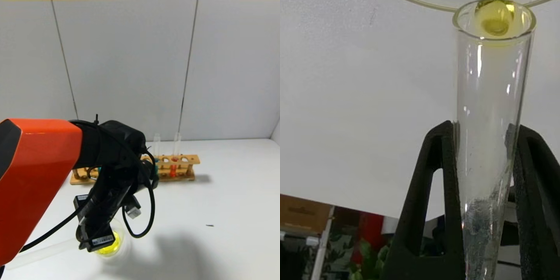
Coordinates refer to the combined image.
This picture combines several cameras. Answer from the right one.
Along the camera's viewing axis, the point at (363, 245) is 265.3 centimeters out.
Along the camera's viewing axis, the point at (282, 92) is 28.4 centimeters out.
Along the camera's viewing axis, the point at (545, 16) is 17.7 centimeters out.
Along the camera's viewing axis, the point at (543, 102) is 24.3 centimeters out.
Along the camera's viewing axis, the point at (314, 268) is 278.3 centimeters out.
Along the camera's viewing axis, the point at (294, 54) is 23.9 centimeters out.
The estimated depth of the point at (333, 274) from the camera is 344.4 centimeters.
